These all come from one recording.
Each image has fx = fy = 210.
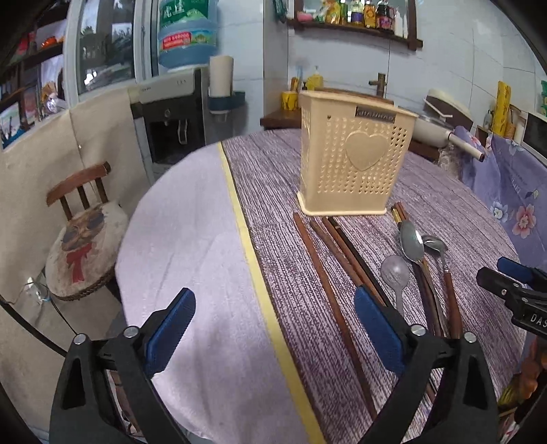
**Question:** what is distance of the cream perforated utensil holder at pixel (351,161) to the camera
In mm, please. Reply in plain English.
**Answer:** Looking through the camera, the cream perforated utensil holder at pixel (351,161) is about 221 millimeters away.

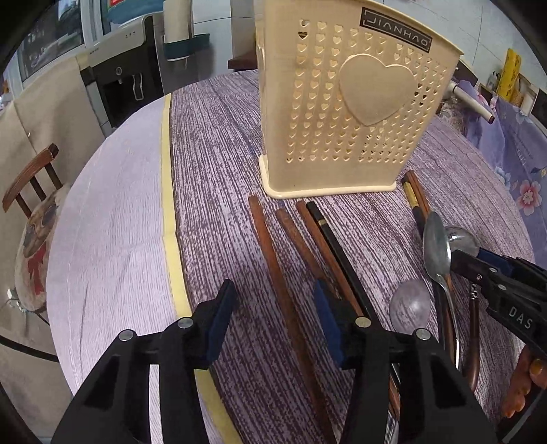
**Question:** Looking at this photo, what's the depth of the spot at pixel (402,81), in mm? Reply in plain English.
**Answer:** The depth at the spot at pixel (402,81) is 85 millimeters.

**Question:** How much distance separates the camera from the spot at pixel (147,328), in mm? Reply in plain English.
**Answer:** The spot at pixel (147,328) lies at roughly 106 millimeters from the camera.

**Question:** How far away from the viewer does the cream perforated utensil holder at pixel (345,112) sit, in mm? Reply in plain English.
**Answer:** From where the picture was taken, the cream perforated utensil holder at pixel (345,112) is about 108 millimeters away.

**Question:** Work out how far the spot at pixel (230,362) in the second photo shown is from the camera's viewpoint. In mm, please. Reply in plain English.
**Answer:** Looking through the camera, the spot at pixel (230,362) in the second photo shown is about 100 millimeters away.

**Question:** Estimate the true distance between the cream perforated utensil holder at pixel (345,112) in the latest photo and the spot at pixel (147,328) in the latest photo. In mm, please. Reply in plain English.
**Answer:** The distance separating the cream perforated utensil holder at pixel (345,112) in the latest photo and the spot at pixel (147,328) in the latest photo is roughly 184 millimeters.

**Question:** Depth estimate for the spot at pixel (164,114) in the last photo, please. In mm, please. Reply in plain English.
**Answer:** In camera coordinates, the spot at pixel (164,114) in the last photo has a depth of 258 millimeters.

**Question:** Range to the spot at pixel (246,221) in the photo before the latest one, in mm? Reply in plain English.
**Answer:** The range from the camera to the spot at pixel (246,221) in the photo before the latest one is 263 millimeters.

